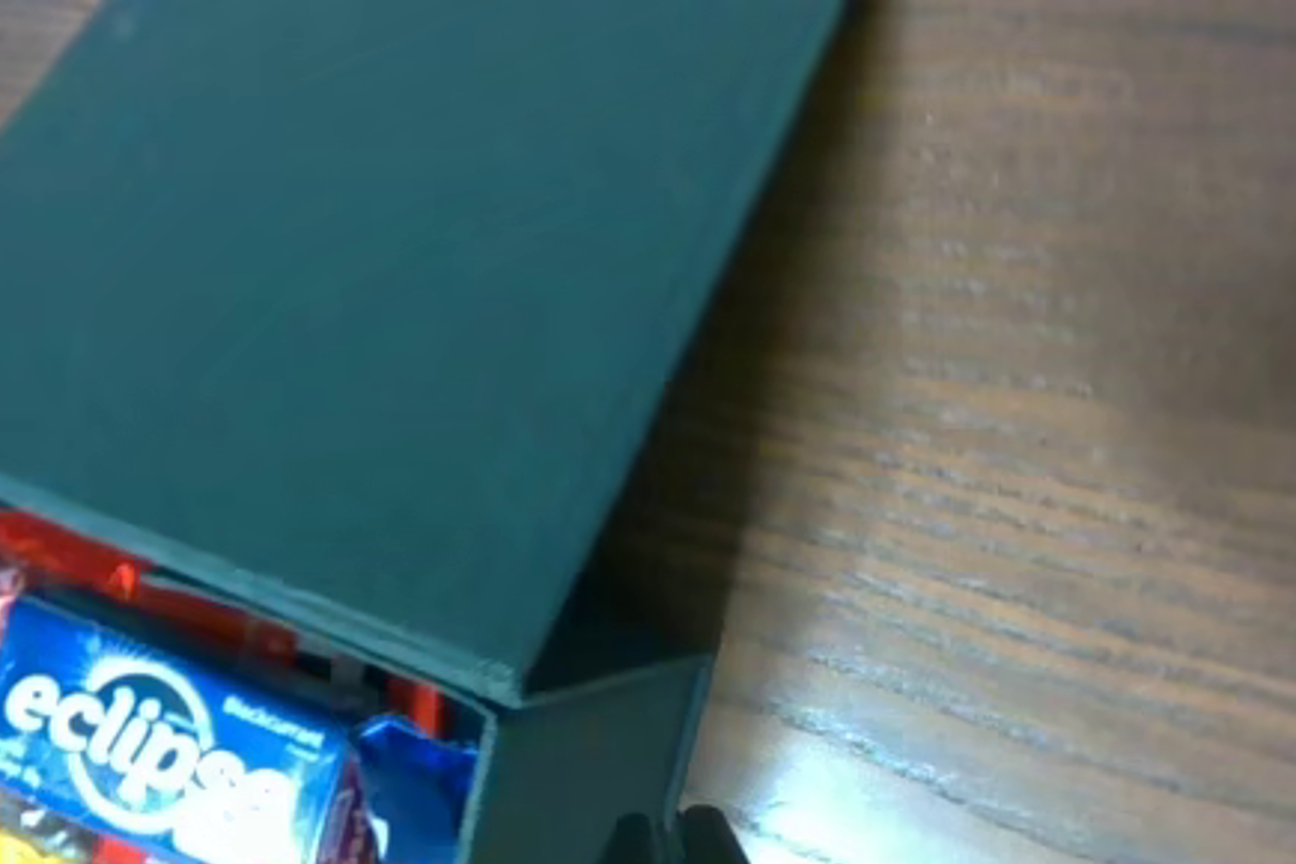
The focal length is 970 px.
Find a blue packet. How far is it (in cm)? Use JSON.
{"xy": [150, 746], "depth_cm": 17.8}
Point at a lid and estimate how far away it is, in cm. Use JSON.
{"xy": [278, 323], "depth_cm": 17.9}
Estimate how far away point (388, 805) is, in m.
0.16
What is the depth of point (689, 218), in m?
0.16
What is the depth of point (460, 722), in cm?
16.8
